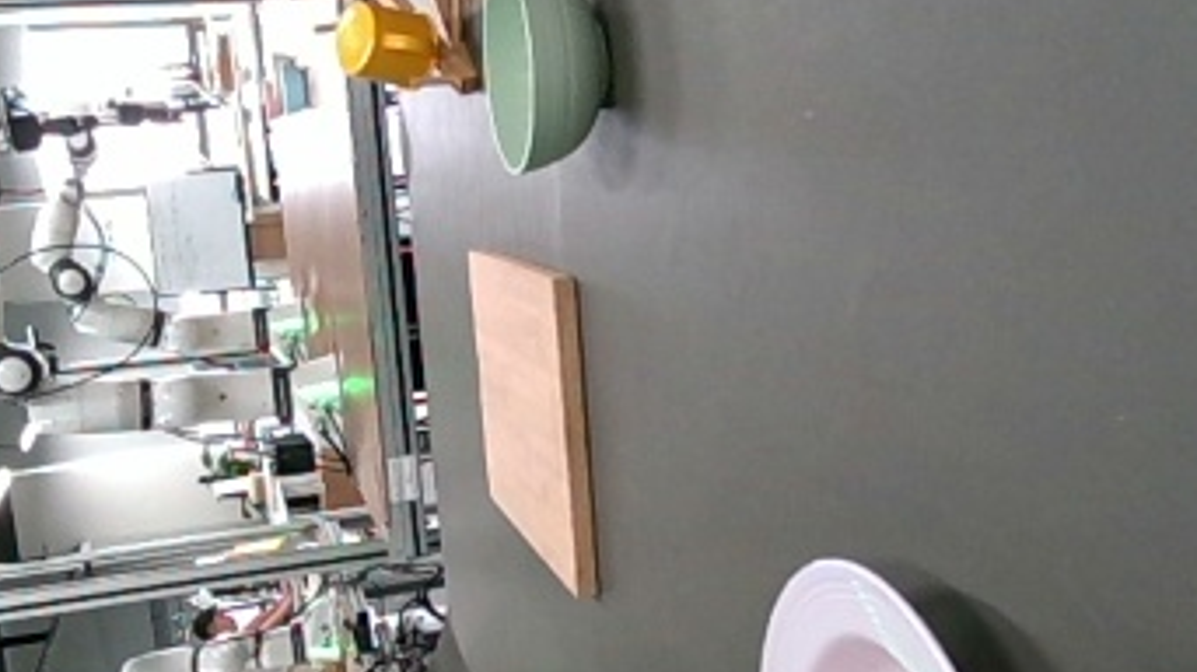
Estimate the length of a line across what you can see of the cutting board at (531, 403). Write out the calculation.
Real span ≈ 24.3 cm
Edges: (522, 264), (543, 561)
Apparent span = √((543 - 522)² + (561 - 264)²) = 298 px
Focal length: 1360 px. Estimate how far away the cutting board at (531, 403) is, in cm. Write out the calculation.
Distance = focal length × real span / apparent span = 1360 × 24.3 / 298 = 110.9 cm
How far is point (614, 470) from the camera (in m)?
0.921
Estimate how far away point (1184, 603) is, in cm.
37.4
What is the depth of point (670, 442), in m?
0.795
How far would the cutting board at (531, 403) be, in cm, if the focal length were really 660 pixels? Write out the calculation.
Distance = focal length × real span / apparent span = 660 × 24.3 / 298 = 53.8 cm
